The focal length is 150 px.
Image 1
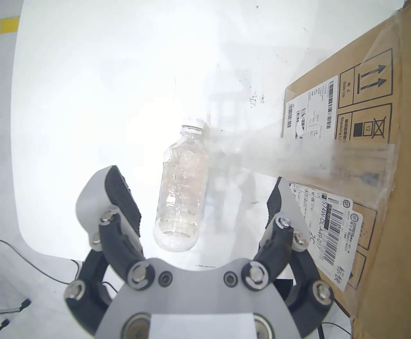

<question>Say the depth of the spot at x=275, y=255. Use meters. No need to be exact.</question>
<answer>~0.07 m</answer>
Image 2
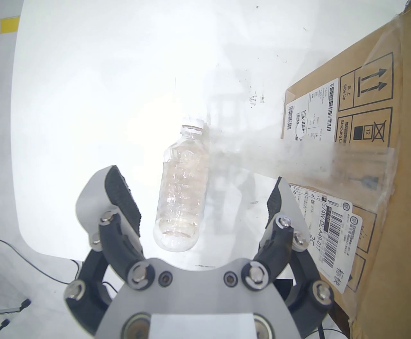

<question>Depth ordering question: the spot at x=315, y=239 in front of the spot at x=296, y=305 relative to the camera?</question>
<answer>nope</answer>
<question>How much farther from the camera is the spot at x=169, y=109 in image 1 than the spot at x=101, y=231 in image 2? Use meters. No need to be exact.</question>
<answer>0.16 m</answer>
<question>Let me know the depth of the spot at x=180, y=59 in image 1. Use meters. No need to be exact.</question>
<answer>~0.22 m</answer>
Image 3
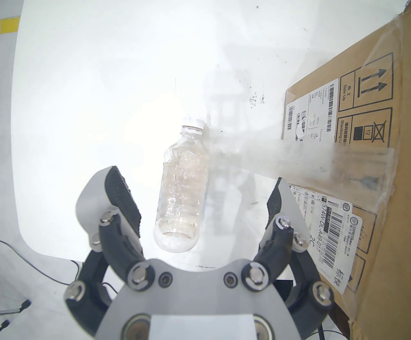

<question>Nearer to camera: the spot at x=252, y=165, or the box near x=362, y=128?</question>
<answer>the box near x=362, y=128</answer>
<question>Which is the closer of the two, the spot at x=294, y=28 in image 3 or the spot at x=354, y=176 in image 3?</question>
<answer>the spot at x=354, y=176 in image 3</answer>
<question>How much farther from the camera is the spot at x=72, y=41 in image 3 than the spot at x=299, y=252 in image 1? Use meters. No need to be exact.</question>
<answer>0.14 m</answer>
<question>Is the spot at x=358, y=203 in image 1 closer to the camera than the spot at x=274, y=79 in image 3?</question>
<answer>yep</answer>
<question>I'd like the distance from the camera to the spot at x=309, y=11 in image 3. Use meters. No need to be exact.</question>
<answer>~0.21 m</answer>
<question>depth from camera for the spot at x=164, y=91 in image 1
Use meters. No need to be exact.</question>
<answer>~0.23 m</answer>
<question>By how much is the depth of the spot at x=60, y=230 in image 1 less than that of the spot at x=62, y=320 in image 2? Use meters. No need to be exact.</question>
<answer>0.74 m</answer>
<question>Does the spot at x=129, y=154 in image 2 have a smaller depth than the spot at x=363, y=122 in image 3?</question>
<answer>nope</answer>
